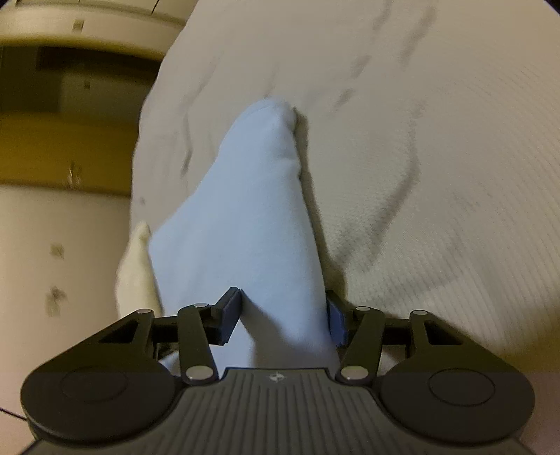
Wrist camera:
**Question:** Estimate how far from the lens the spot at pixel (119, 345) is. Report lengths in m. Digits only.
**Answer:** 0.06

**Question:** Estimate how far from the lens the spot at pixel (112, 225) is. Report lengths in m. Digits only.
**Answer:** 1.62

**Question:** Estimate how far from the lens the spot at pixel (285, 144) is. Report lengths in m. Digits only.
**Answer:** 0.16

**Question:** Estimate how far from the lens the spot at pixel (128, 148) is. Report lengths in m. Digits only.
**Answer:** 1.89

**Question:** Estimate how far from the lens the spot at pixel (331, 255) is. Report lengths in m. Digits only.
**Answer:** 0.14

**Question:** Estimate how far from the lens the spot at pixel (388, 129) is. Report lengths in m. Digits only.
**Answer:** 0.12

